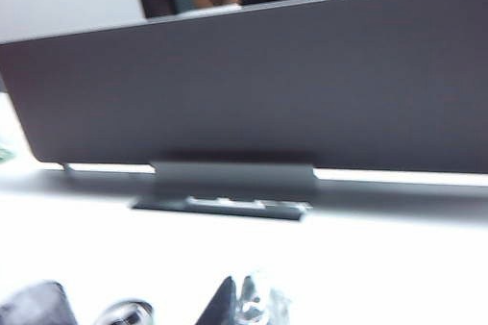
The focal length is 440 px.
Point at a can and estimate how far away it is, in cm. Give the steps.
Position in the image: (126, 320)
Endpoints: (97, 320), (153, 320)
Size in pixels = 153 - 97 = 56 px
Real size ~ 5.4 cm
Distance = focal length * real size / size in pixels = 440 * 5.4 / 56 = 42.4 cm
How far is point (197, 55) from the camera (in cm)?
80.5
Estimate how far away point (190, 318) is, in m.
0.565
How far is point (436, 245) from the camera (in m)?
0.613
